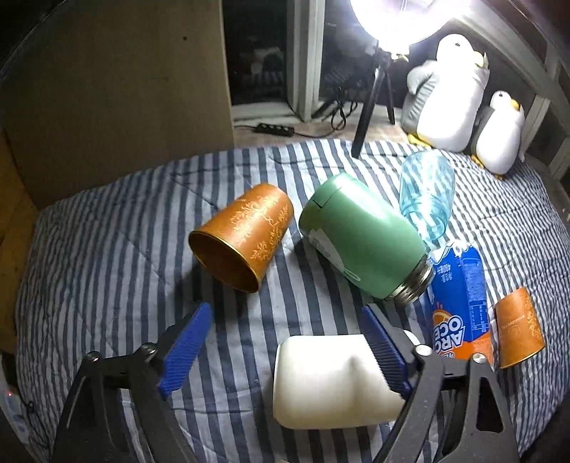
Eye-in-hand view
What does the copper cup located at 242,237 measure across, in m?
0.060 m
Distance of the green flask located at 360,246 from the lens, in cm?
16.9 cm
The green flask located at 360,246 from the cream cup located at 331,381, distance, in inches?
4.1 in
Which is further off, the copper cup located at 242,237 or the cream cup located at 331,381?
The copper cup
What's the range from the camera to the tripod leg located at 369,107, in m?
0.281 m
